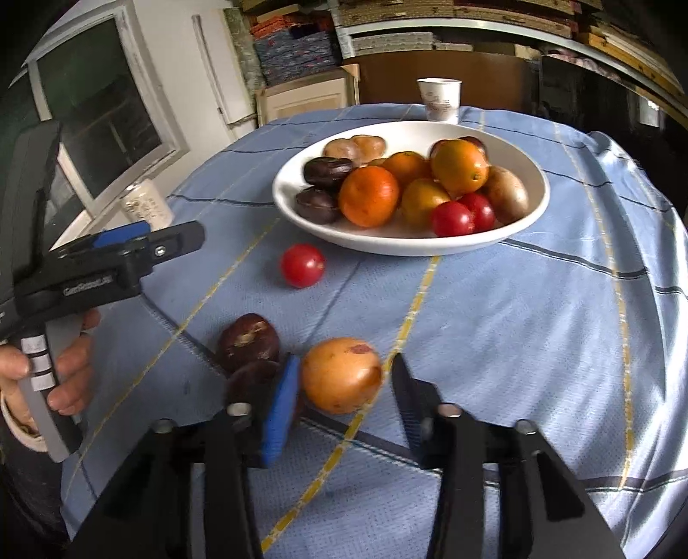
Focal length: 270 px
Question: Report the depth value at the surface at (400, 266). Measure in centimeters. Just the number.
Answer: 18

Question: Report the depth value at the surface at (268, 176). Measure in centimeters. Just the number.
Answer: 34

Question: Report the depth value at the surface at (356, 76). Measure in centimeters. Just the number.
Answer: 97

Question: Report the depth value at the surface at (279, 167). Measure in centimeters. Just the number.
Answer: 36

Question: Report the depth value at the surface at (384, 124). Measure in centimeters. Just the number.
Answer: 30

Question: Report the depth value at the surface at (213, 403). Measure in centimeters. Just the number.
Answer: 14

